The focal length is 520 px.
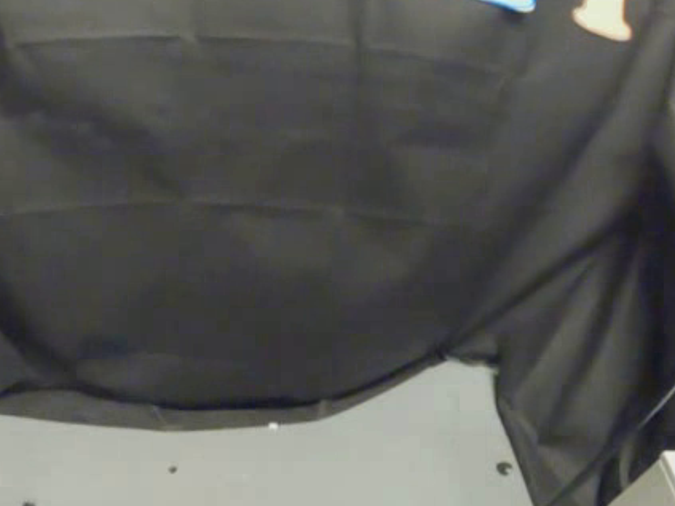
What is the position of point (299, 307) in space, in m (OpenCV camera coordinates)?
(-0.083, 0.132, 1.094)

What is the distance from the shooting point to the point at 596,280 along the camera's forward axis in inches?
46.17

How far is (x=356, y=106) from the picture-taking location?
894 mm

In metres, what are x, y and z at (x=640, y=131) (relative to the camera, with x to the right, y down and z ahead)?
(0.663, -0.340, 0.960)

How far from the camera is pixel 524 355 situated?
130.9 cm

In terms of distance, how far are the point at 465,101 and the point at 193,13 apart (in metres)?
0.514

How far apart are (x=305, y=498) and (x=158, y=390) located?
1.529ft

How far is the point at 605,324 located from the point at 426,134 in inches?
28.37

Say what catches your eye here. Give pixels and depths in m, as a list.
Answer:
- grey floor (243, 490): 0.999 m

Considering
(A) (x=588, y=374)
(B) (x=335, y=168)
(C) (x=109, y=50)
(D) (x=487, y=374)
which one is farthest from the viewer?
(D) (x=487, y=374)

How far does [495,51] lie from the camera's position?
2.834ft

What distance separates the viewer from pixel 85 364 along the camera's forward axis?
1077 millimetres

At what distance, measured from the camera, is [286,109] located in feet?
2.879

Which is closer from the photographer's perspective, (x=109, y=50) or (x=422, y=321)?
(x=109, y=50)

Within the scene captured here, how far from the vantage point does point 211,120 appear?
0.862 m

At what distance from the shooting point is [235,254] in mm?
998

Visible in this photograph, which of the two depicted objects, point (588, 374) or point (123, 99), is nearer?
point (123, 99)

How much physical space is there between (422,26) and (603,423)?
108.3 cm
